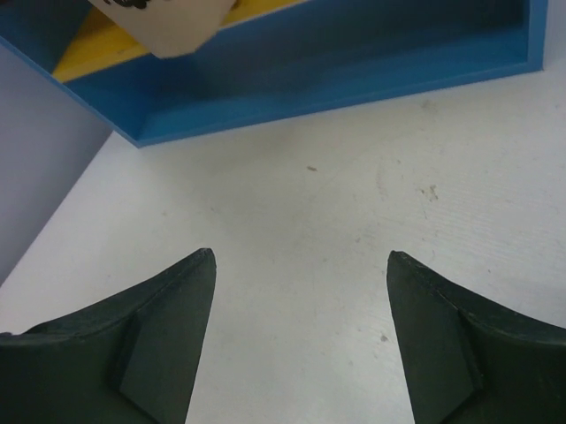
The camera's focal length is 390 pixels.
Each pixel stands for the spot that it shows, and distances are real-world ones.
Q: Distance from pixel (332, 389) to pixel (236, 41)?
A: 48.4 cm
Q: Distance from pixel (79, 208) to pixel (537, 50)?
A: 58.8 cm
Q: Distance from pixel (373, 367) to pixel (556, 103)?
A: 26.2 cm
